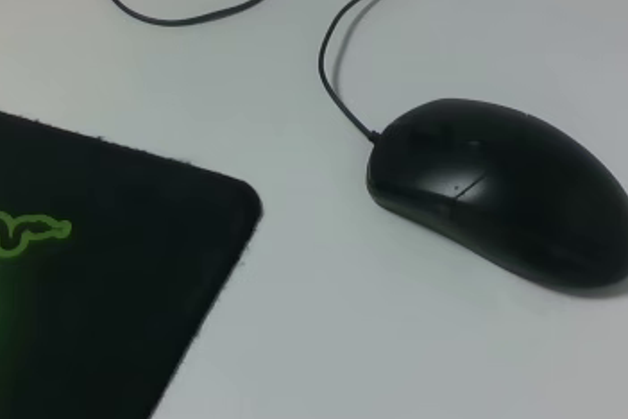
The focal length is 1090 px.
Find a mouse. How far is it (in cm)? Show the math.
Location: (505, 188)
Edge pixels: (480, 254), (546, 121)
Apparent size = √((546 − 480)² + (254 − 121)²) = 148 px
True size ≈ 6.0 cm
Depth = focal length × true size ÷ apparent size = 1090 × 6.0 ÷ 148 = 44.2 cm
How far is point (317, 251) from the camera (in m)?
0.44
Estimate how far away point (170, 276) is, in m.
0.44
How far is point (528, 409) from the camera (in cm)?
39.4
